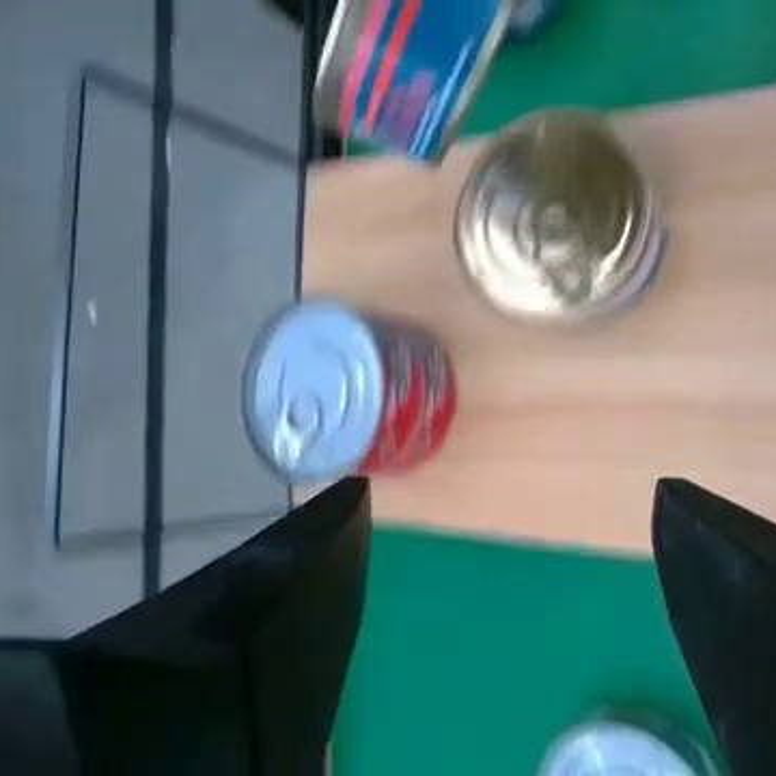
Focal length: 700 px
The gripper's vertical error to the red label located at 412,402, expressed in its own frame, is 5.4 cm down.
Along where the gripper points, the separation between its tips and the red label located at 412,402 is 19.4 cm.
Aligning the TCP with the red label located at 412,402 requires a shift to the left.
